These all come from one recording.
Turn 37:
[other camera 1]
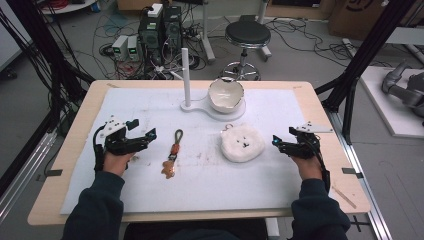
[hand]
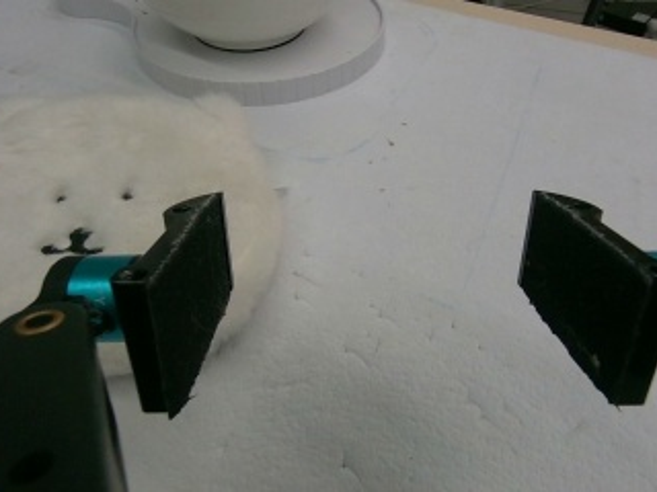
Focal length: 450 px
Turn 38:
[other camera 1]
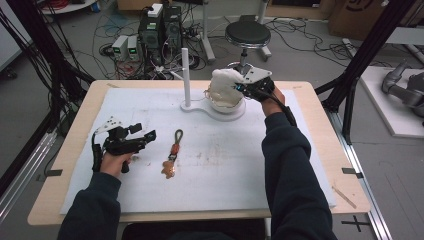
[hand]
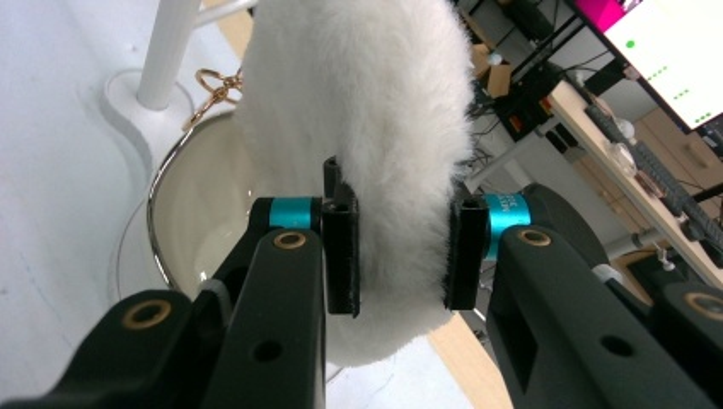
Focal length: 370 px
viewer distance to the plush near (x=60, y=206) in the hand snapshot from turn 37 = 20 cm
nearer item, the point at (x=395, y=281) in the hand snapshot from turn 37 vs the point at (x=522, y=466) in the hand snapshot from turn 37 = The point at (x=522, y=466) in the hand snapshot from turn 37
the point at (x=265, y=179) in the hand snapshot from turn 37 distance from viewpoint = 21 cm
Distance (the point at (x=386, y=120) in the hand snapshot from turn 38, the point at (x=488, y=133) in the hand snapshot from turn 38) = 232 cm
